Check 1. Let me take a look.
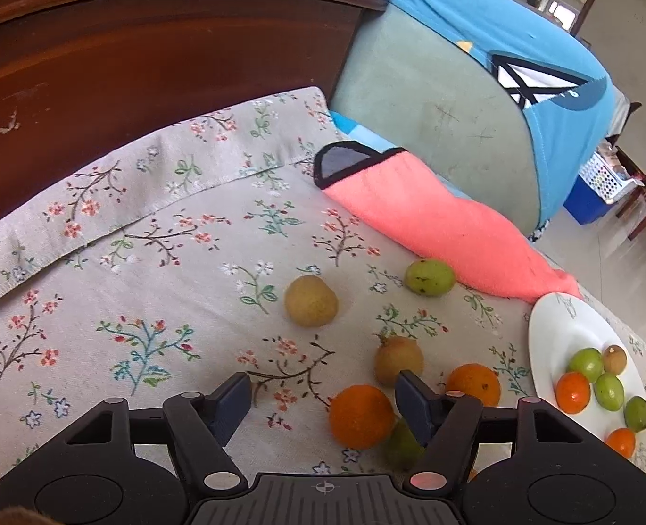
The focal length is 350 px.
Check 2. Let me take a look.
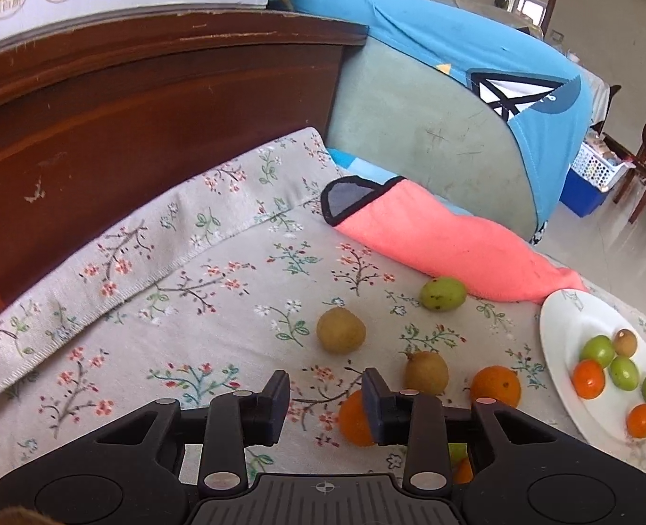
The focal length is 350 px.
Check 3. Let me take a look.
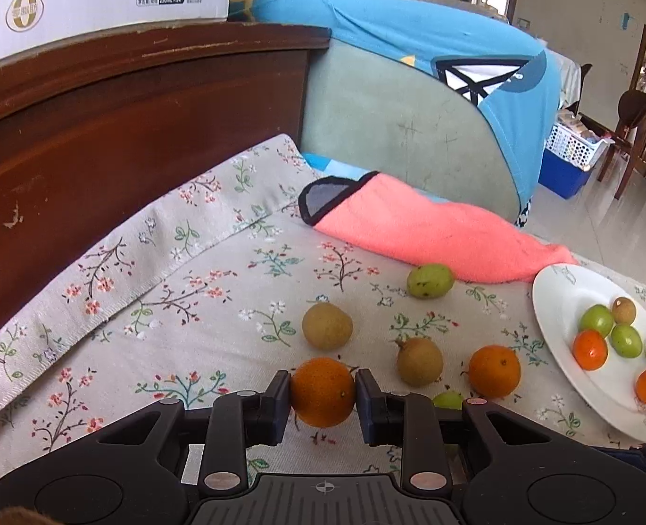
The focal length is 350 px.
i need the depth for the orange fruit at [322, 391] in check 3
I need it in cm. It's 12.8 centimetres away.
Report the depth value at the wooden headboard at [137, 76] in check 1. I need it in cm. Depth: 19.5 centimetres.
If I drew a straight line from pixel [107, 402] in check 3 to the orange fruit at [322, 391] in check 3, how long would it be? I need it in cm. I'd say 12.9 centimetres.
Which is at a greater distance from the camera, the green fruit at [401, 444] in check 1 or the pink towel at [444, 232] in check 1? It would be the pink towel.
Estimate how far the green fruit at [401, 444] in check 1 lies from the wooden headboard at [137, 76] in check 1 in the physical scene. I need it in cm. ~27.5 centimetres
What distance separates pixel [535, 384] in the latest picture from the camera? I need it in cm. Depth: 19.9 centimetres.
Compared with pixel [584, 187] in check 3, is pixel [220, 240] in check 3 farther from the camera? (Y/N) N
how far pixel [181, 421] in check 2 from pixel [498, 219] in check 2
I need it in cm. Estimated: 43.2 centimetres.
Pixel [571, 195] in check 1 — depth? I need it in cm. I'd estimate 140.5 centimetres.
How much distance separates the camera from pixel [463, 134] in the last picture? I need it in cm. Its depth is about 38.2 centimetres.
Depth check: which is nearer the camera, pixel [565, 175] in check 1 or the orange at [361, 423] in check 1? Closer: the orange at [361, 423] in check 1
